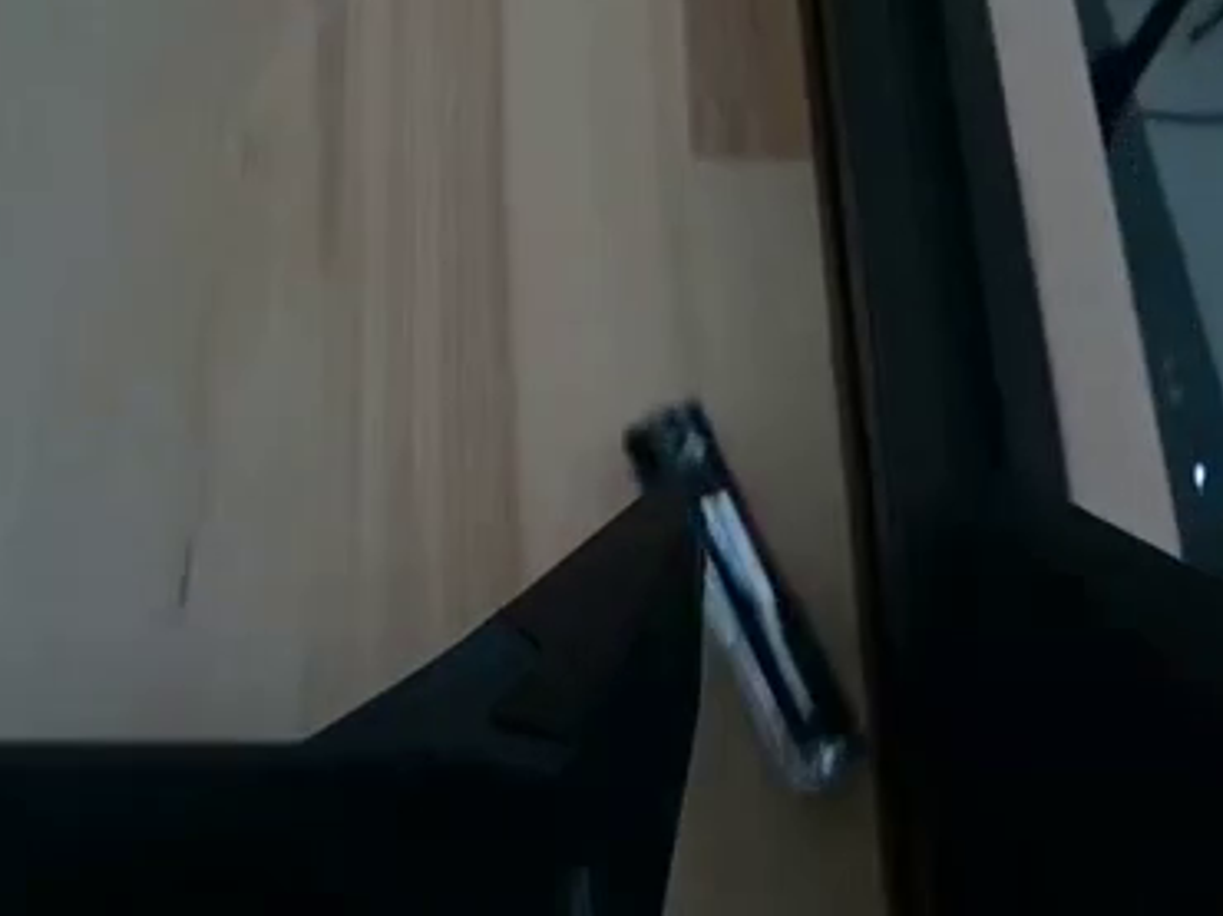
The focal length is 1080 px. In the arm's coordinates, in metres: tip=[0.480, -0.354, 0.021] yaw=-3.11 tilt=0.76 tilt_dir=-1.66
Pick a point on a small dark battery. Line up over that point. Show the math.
Small dark battery: pixel (761, 633)
Going straight down, the gripper lands at: (795, 546)
Error right in the picture ≈ -0.005 m
Error up in the picture ≈ -0.011 m
Picture right, in the arm's axes = (cos(yaw), sin(yaw)) = (cos(-3.11), sin(-3.11)) = (-1.000, -0.032)
Picture up, in the arm's axes = (-sin(yaw), cos(yaw)) = (0.032, -1.000)
Move = error right · picture right + error up · picture up = -0.005 · (-1.000, -0.032) + (-0.011) · (0.032, -1.000) = (0.005, 0.011) m
Goal = tip + move = (0.480, -0.354) + (0.005, 0.011) = (0.485, -0.343) m
Distance to move = √(0.005² + 0.011²) = 0.012 m
Already lined up (within 0.02 m)? 0.012 < 0.02, so yes
